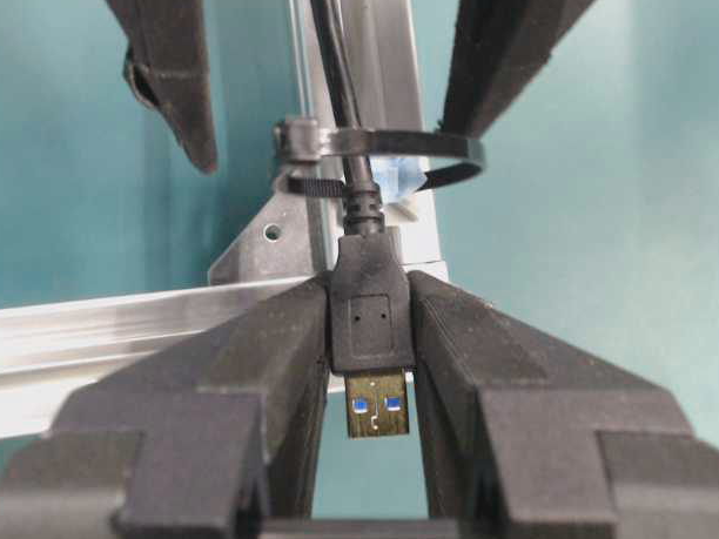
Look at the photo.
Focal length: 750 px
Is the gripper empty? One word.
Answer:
No
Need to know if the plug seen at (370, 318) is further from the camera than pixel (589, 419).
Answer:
yes
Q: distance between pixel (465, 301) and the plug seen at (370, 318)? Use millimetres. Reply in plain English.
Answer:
distance from pixel (465, 301) to the plug seen at (370, 318) is roughly 17 mm
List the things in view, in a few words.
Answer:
USB plug and cable, black zip tie, metal rails, metal bracket, gripper fingers
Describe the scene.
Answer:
Dark gripper fingers hold a black USB plug with its metal end pointing toward the bottom of the photo. Its cable runs up through a looped black zip tie. Behind it are silver metal rails and a bracket against a teal surface.
